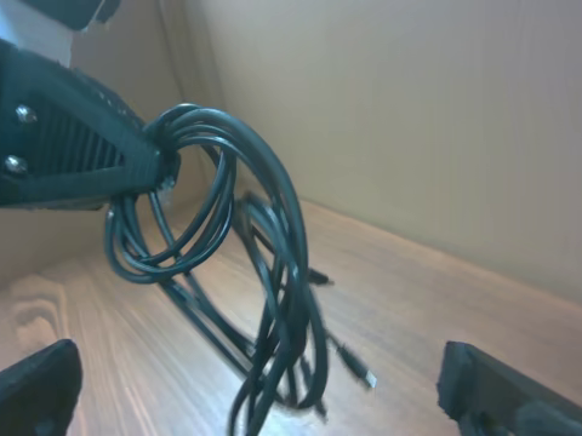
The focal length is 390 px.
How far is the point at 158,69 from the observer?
0.942 metres

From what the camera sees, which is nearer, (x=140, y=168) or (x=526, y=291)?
(x=140, y=168)

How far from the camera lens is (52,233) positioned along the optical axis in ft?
2.888

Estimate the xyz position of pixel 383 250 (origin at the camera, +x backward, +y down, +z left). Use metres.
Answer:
(-0.728, 0.058, -0.168)

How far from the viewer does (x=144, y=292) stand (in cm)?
73.6

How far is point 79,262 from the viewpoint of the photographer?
2.894ft

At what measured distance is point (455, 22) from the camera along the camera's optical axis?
522mm

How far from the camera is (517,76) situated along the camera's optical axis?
0.496 meters

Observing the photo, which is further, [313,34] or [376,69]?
[313,34]

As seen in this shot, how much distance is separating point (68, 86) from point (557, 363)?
56.0 cm

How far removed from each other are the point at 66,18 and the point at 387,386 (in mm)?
480

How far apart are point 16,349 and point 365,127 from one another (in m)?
0.729

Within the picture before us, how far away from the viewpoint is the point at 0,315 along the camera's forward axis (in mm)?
749

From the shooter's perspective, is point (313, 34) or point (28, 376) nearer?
point (28, 376)

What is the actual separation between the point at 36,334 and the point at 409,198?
2.336 ft

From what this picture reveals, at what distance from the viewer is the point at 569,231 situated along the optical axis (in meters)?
0.530

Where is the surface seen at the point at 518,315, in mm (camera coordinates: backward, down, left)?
(-547, 132, -306)
